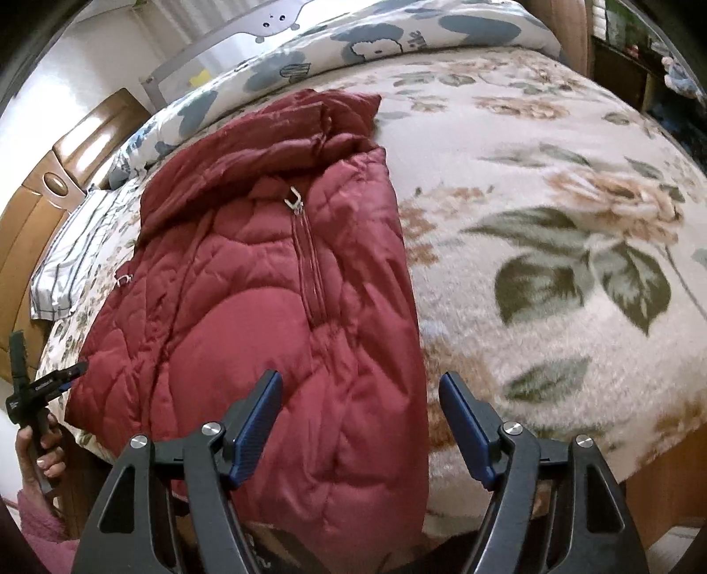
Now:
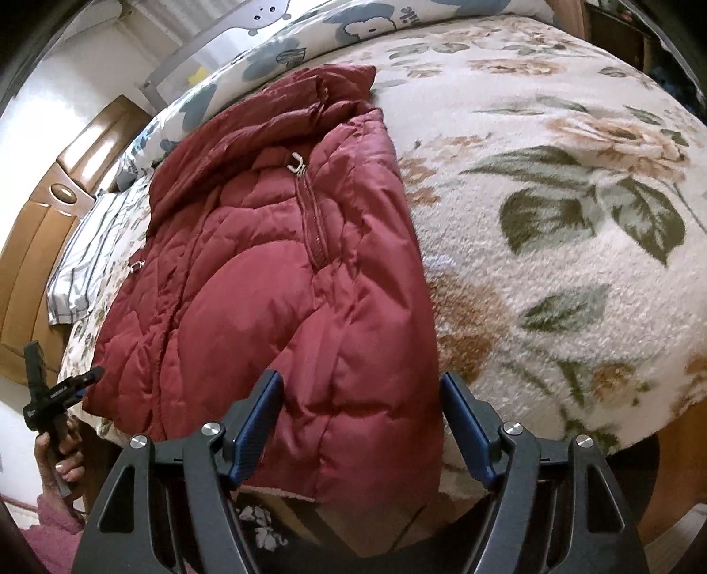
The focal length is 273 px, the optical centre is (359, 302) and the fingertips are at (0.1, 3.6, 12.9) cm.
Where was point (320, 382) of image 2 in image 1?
[322, 453]
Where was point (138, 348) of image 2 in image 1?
[125, 373]
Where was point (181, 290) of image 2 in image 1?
[172, 322]
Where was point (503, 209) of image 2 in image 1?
[498, 277]
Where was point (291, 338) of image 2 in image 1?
[290, 400]
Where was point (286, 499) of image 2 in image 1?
[275, 531]
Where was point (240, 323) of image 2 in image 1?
[237, 376]
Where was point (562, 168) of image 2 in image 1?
[559, 232]
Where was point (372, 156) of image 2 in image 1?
[376, 213]
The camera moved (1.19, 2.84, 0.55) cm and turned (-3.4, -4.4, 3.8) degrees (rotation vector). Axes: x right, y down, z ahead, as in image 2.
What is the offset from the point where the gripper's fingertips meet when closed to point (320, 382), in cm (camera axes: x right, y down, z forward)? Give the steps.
Match in image 1: (322, 453)
Lens distortion: too large to triangulate
Depth by eye ≈ 11.7 cm
Right of the camera ≈ -1.7 cm
Down from the camera ≈ 3.6 cm
Offset = (right, down, depth) - fingertips = (-1.7, 3.6, 11.7) - (0.1, 3.6, 12.9) = (-1.8, 0.0, -1.2) cm
Would closing now pinch that exact spot? yes
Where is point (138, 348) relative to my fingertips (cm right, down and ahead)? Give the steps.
Match in image 1: (125, 373)
Lens distortion: too large to triangulate
Depth by eye ≈ 21.5 cm
Right of the camera ≈ -23.4 cm
Down from the camera ≈ 4.8 cm
Offset = (right, down, depth) - fingertips = (-23.4, 4.8, 21.5) - (0.1, 3.6, 12.9) = (-23.5, 1.2, 8.6) cm
Would closing now pinch that exact spot? no
